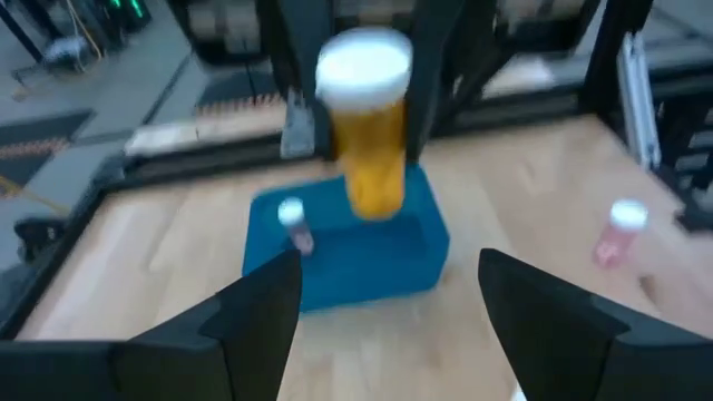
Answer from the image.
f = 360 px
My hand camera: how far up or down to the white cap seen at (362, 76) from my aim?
Up: 0.055 m
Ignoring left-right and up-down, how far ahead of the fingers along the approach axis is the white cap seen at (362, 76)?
0.008 m
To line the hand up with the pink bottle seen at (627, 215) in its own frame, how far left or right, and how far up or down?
Right: 0.216 m and down: 0.057 m
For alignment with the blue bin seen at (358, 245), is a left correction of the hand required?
Yes
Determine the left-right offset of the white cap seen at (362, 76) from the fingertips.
Left: 0.009 m
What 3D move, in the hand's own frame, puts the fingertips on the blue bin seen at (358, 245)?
Left: 0.013 m, down: 0.125 m and forward: 0.266 m
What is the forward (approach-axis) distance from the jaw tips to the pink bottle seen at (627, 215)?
0.186 m
